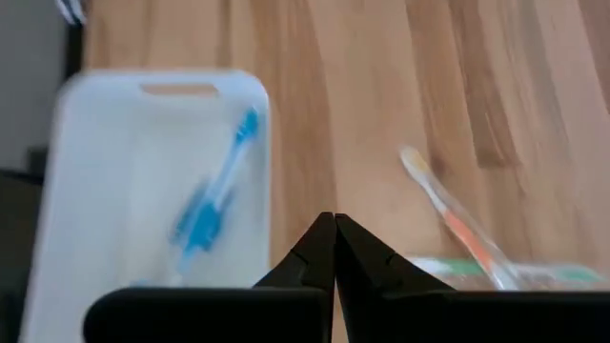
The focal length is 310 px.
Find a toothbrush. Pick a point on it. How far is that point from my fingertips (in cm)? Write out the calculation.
Where the fingertips would meet: pixel (334, 225), depth ~ 10.9 cm
Toothbrush: pixel (200, 223), depth ~ 24.9 cm
Forward = object depth - fingertip depth = 24.9 - 10.9 = 14.0 cm
Right of the fingertips ~ -9.4 cm
Down from the fingertips ~ 2.3 cm
Total distance = sqrt(forward**2 + right**2 + down**2) = sqrt(14.0**2 + (-9.4)**2 + 2.3**2) = 17.0 cm
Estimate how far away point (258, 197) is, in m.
0.27
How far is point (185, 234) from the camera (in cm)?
25.4
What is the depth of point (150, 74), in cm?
23.4
